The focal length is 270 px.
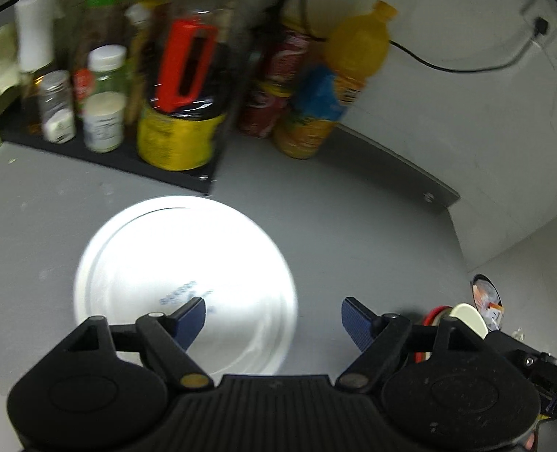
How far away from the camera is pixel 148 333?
8.0 cm

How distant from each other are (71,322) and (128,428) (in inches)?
8.74

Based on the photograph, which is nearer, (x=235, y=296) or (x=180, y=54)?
(x=180, y=54)

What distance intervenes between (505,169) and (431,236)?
11.53 inches

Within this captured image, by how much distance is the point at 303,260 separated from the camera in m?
0.33

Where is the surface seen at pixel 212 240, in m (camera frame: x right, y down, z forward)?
(-0.067, 0.015, 0.271)

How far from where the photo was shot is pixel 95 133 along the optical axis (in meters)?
0.24

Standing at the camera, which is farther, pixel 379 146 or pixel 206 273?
pixel 379 146

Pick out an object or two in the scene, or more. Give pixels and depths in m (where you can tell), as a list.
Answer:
- white plate (182, 282): 0.248 m
- grey counter (351, 227): 0.396 m
- power cable (460, 71)
- red-handled jug (186, 99): 0.227 m

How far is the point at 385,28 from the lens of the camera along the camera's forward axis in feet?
0.82

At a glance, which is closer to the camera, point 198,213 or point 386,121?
point 198,213

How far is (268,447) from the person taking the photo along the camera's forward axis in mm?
38

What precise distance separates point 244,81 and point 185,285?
0.631ft

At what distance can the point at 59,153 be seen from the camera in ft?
0.83

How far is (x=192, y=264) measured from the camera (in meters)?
0.26

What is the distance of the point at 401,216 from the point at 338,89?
270mm

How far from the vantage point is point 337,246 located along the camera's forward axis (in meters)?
0.36

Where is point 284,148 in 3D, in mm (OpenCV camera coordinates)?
(9, -121, 410)
